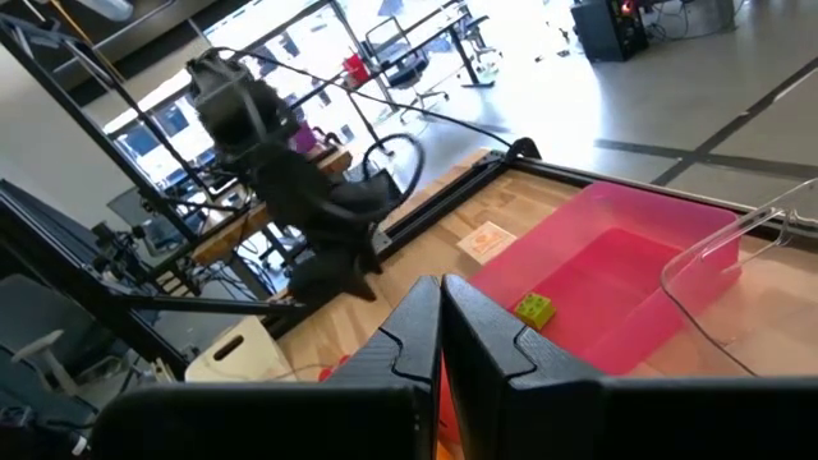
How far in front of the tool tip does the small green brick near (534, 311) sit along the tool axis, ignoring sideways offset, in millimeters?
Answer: About 316 millimeters, forward only.
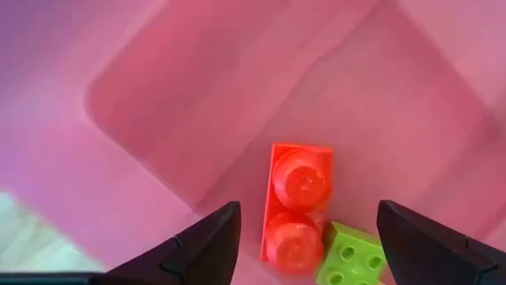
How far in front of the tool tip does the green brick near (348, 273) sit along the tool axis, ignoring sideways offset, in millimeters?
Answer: About 31 millimeters, forward only.
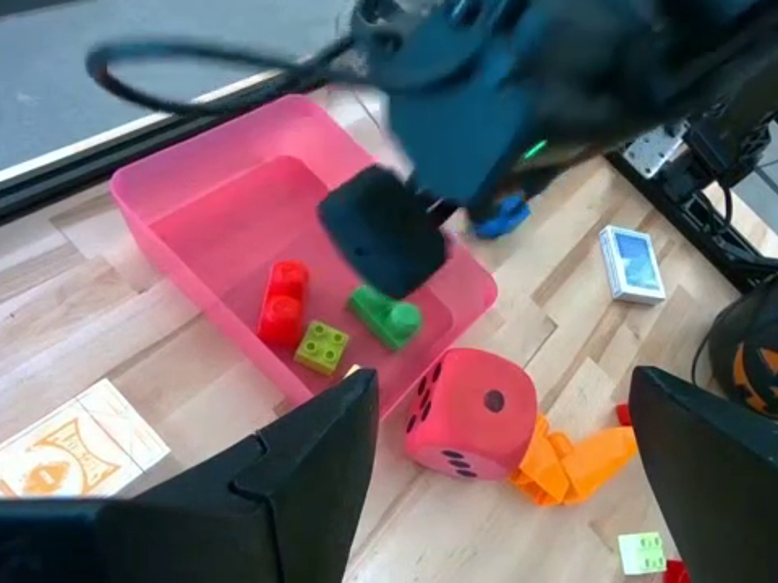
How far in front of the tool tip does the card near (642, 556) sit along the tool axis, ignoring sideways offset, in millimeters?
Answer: About 255 millimeters, forward only.
